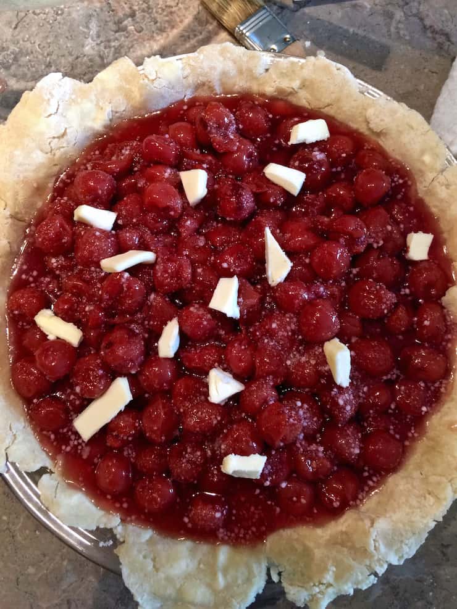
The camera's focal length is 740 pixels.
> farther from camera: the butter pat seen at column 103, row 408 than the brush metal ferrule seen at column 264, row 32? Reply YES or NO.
NO
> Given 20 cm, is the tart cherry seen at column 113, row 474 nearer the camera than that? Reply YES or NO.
NO
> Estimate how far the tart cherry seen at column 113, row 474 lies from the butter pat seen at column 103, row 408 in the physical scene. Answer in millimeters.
The distance is about 30 mm.
